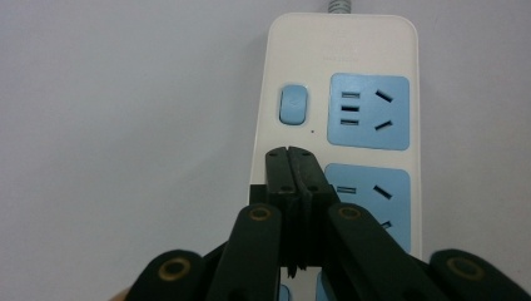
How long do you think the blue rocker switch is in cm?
Approximately 1.9 cm.
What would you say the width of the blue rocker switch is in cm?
Approximately 1.1 cm.
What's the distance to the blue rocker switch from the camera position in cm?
Approximately 12.4 cm.
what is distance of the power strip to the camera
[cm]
Approximately 12.4 cm.
